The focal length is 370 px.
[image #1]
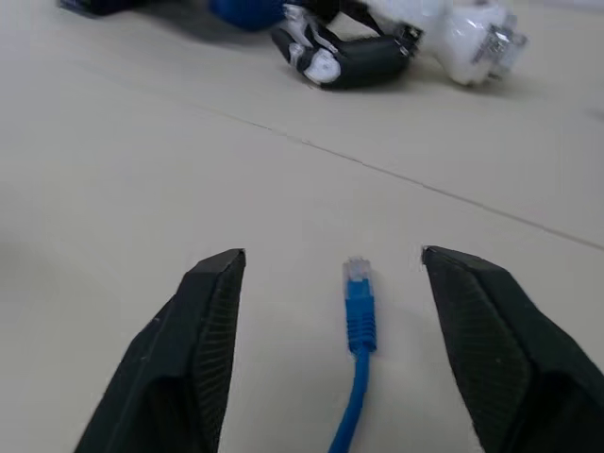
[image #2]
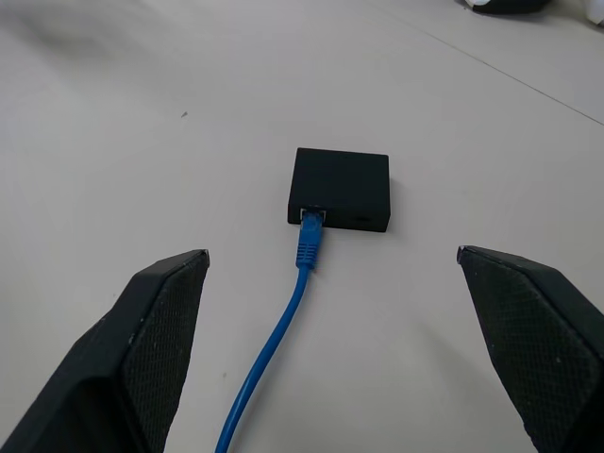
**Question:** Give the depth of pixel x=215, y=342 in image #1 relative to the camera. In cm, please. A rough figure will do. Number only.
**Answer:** 7

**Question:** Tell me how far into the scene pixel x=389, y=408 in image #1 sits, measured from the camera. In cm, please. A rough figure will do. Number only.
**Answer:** 12

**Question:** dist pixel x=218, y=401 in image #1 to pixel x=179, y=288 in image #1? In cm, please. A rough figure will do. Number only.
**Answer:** 2

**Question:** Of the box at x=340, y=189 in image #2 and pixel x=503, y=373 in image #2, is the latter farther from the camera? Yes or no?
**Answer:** no

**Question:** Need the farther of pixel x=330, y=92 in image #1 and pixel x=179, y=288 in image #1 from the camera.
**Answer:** pixel x=330, y=92 in image #1

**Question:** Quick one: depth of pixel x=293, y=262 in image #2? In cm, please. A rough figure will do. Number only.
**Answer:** 19

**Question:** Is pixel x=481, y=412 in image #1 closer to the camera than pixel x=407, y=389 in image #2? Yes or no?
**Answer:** yes

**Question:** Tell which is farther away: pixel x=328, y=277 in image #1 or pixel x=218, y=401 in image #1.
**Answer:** pixel x=328, y=277 in image #1

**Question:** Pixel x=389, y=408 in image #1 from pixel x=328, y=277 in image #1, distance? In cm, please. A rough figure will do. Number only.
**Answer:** 6

